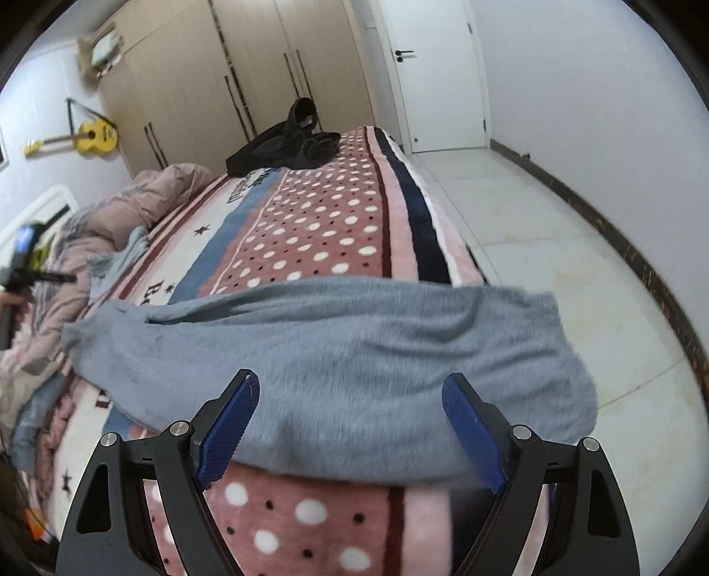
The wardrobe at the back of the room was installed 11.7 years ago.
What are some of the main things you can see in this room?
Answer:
Bed, grey cloth, wardrobe, door, yellow guitar-shaped item
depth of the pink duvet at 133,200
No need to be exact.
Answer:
75 cm.
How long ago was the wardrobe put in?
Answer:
The wardrobe was installed 11.7 years ago.
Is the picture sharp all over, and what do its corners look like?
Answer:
Slightly soft, with dark rounded corners
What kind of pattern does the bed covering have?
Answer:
Stripes and polka dots
